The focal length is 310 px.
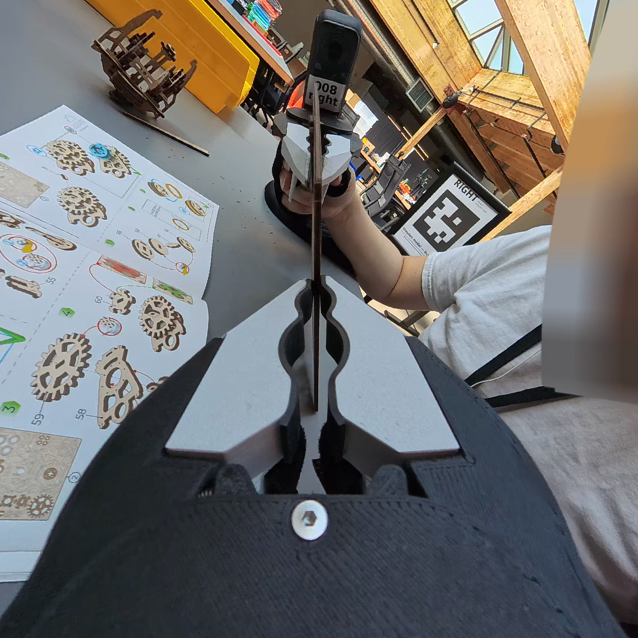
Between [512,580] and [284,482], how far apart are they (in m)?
0.154

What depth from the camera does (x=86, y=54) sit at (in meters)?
0.328

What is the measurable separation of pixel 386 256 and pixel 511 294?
0.193 metres

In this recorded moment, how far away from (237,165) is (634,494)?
554 millimetres

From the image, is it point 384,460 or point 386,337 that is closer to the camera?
point 384,460

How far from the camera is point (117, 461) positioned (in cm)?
6.4

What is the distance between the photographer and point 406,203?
3.301 m

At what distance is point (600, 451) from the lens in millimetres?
255

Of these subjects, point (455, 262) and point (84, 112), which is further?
point (455, 262)

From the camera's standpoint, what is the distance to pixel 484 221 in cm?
90.1

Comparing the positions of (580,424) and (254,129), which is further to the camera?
(254,129)

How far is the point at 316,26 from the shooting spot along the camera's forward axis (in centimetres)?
26.7

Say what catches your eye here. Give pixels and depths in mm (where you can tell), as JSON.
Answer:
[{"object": "grey duct", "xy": [352, 10]}, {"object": "grey bench", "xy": [247, 242], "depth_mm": 325}, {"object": "long yellow bin", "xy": [201, 49], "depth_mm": 458}]

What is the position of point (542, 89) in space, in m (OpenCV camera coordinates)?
(2.901, -2.992, 3.823)

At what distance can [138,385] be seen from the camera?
0.144m

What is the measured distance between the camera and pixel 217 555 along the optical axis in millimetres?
48

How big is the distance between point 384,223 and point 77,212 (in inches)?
133.24

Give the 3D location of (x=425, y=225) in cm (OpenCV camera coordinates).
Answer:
(35.2, -31.6, 99.7)
